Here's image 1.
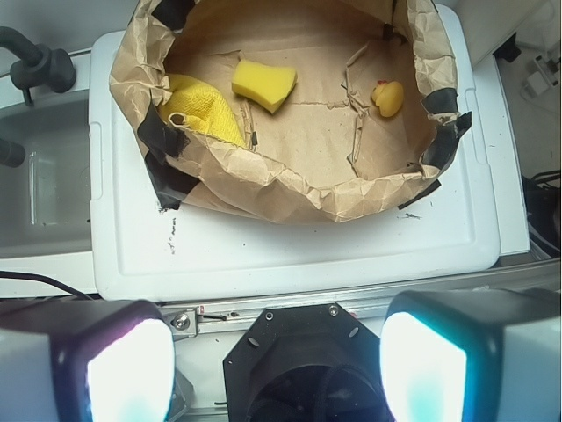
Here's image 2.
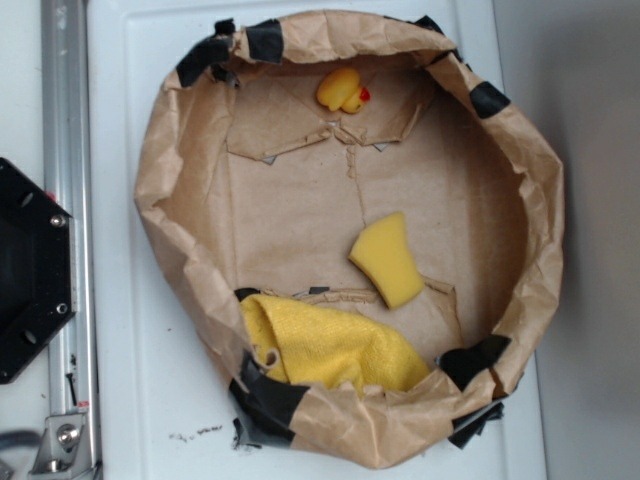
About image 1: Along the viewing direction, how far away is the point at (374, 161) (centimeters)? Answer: Roughly 28.4 cm.
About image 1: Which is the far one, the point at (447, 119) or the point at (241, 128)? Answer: The point at (241, 128).
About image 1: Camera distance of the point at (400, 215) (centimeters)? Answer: Roughly 29.3 cm.
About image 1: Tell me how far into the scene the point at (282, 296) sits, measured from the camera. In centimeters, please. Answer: Roughly 28.6 cm.
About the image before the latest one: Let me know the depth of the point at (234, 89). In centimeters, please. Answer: Roughly 28.5 cm.
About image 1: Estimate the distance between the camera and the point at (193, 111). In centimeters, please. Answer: Roughly 26.5 cm.
